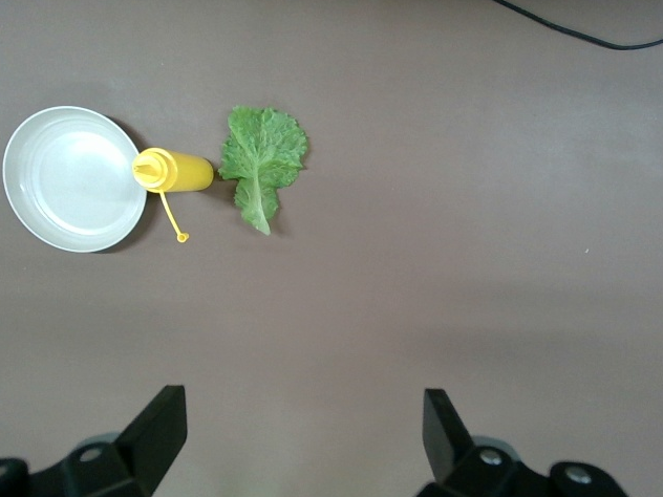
Question: If I'm looking through this camera, how far away is the spot at pixel column 358, row 188 in centimeters?
Answer: The camera is separated from the spot at pixel column 358, row 188 by 57.3 cm.

Question: How far is the spot at pixel column 557, row 207 to the spot at pixel column 59, row 125 in centimeters?
Answer: The direct distance between the spot at pixel column 557, row 207 and the spot at pixel column 59, row 125 works out to 70.3 cm.

Question: what is distance of the spot at pixel column 214, row 163 to the camera
(in centimeters)
Answer: Along the camera's viewing axis, the spot at pixel column 214, row 163 is 57.3 cm out.

Question: The spot at pixel column 557, row 207 is how far from the camera in centimeters?
Answer: From the viewpoint of this photo, the spot at pixel column 557, row 207 is 56.8 cm away.

Question: The spot at pixel column 253, row 385 is how far from the camera in centimeters?
Answer: Relative to the camera, the spot at pixel column 253, row 385 sits at a depth of 62.7 cm.

Question: Distance of the spot at pixel column 59, row 125 from the lens in centimeters?
Answer: Along the camera's viewing axis, the spot at pixel column 59, row 125 is 55.8 cm out.

